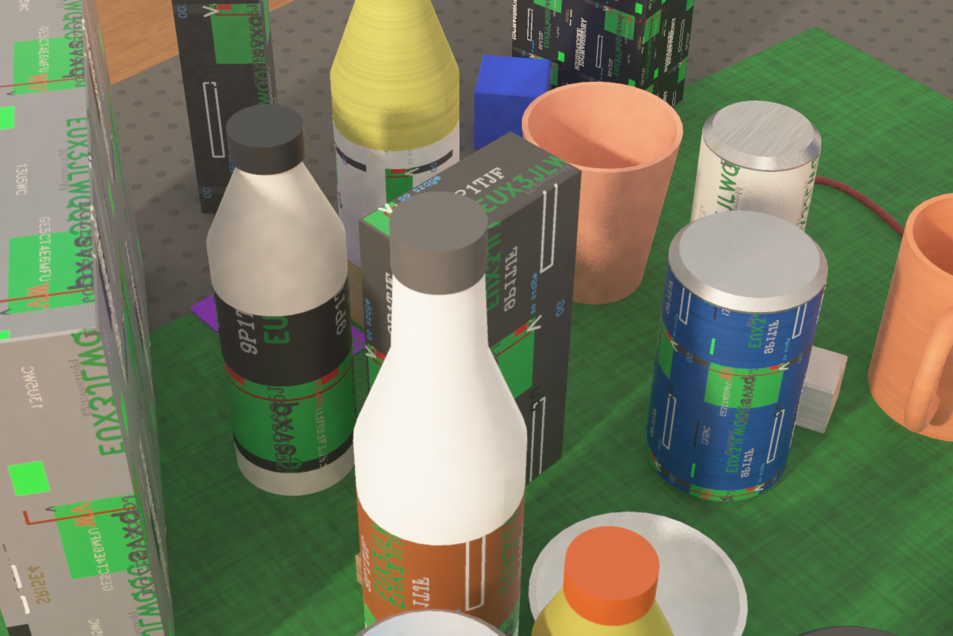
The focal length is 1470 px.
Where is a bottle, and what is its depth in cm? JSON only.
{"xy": [441, 432], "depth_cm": 47.6}
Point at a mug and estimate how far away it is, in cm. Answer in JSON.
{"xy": [919, 326], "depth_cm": 67.0}
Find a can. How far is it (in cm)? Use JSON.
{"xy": [732, 353], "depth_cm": 60.4}
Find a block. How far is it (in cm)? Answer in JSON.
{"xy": [506, 94], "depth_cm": 84.8}
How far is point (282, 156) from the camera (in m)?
0.564
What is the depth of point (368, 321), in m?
0.585
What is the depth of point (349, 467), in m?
0.679
